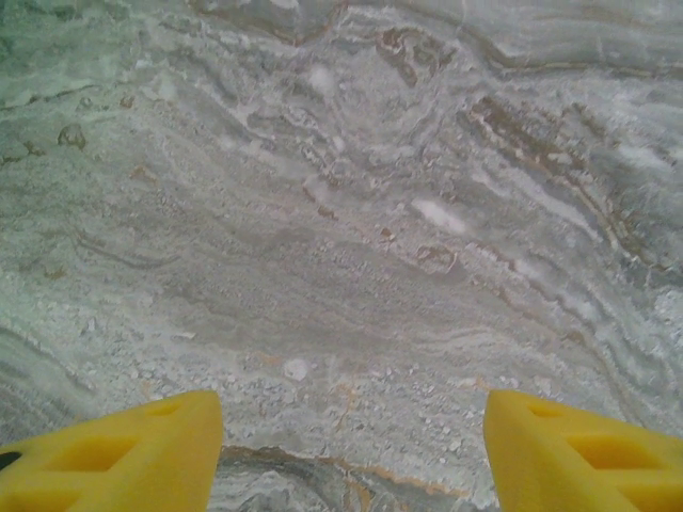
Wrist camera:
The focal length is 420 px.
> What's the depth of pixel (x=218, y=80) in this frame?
Around 9.5 in.
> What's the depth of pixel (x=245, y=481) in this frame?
Around 6.9 in.
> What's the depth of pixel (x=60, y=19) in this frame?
Around 9.4 in.
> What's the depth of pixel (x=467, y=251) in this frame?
Around 9.1 in.
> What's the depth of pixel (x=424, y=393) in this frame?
Around 7.9 in.
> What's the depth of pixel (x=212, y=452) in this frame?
Around 3.5 in.
